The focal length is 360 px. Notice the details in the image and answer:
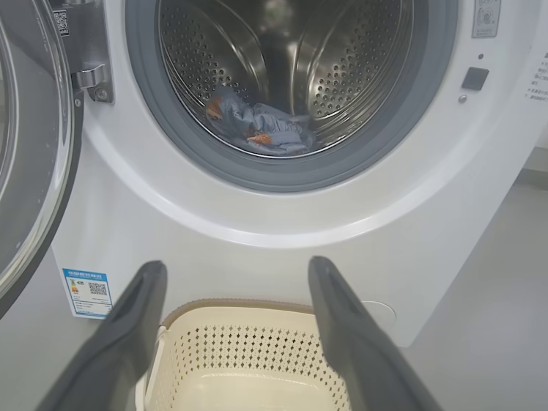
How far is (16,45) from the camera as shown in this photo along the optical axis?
0.213 m

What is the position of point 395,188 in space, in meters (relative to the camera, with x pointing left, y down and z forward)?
(-0.148, -0.020, 0.449)

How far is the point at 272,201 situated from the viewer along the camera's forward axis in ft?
1.501

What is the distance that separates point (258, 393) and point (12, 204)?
17.03 inches

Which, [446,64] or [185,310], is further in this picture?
[185,310]

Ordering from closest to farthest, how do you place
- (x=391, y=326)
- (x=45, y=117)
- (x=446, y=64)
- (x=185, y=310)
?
1. (x=45, y=117)
2. (x=446, y=64)
3. (x=185, y=310)
4. (x=391, y=326)

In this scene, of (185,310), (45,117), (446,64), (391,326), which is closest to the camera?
(45,117)

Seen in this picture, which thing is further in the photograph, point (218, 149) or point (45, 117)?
point (218, 149)

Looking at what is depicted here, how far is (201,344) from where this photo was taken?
0.506 meters

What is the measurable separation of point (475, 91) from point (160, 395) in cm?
49.4

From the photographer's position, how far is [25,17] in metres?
0.207

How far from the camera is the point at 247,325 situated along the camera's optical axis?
50.7 centimetres

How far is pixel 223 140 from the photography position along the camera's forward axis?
458 mm

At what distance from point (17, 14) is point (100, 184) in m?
0.231

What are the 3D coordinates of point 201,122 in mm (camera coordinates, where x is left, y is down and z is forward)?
(89, -102, 436)

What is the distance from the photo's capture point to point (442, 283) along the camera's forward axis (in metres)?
0.523

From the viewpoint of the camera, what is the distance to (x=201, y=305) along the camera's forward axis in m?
0.477

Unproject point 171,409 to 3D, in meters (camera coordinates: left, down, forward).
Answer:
(0.137, 0.276, 0.468)

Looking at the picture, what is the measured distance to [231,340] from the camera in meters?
0.516

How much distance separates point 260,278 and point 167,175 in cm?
19.6

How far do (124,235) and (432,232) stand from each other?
1.312ft

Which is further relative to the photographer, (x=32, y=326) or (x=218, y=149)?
(x=32, y=326)

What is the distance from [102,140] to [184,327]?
0.861 ft
